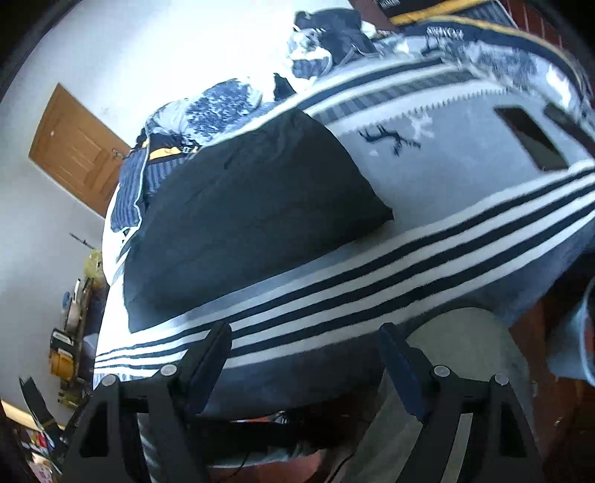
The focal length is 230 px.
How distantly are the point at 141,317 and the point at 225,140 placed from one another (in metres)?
0.367

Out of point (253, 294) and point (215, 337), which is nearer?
point (215, 337)

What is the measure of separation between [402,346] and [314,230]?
174 mm

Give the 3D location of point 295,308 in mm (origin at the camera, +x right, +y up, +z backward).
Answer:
(-6, -53, -259)

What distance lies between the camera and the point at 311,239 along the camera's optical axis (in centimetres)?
24.6

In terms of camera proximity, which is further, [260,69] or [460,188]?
[260,69]

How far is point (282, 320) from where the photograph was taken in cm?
26.0

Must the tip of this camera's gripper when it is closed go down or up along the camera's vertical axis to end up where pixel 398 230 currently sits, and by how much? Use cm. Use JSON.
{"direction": "up", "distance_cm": 7.2}

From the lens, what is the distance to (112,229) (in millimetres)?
921

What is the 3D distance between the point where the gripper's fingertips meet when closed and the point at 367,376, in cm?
11.5

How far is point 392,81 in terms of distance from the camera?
1.313 ft

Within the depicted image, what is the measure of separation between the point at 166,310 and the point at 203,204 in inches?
6.76

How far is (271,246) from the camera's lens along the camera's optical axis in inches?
10.01

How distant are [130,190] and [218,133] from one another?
496mm

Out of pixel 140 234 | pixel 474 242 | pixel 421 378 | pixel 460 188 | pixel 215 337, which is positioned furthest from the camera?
pixel 140 234

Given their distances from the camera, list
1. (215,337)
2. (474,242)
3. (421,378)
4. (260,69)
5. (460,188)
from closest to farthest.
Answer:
1. (421,378)
2. (215,337)
3. (474,242)
4. (460,188)
5. (260,69)

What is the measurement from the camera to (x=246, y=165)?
0.918 ft

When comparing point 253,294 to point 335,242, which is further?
point 253,294

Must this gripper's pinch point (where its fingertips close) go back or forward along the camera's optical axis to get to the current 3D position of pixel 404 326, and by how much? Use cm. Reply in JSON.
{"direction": "forward", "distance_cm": 6.5}

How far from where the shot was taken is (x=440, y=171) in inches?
9.28

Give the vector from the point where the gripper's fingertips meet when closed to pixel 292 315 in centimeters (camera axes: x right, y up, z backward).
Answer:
(-1.1, -2.4, -12.7)

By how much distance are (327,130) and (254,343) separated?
297 mm

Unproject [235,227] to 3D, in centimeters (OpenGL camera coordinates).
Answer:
(-7.8, 4.1, -26.2)

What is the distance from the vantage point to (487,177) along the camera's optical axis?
0.199 meters

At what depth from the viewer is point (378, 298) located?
0.219 meters

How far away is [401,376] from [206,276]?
257mm

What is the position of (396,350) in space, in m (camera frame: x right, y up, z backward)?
(0.042, -0.039, -0.091)
